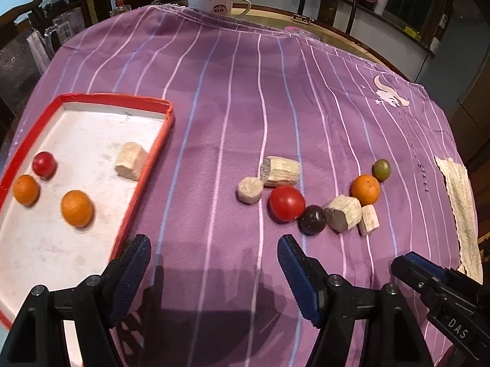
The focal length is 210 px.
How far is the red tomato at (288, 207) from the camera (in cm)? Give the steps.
Real span ≈ 3.2 cm
Edges: (277, 186), (295, 219)
Span in pixels = √((295 - 277)² + (219 - 186)²) = 38 px
Distance from the camera = focal length · real span / span in pixels = 210 · 3.2 / 38 = 17.7 cm
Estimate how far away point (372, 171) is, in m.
0.22
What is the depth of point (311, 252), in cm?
17.1
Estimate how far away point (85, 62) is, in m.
0.27
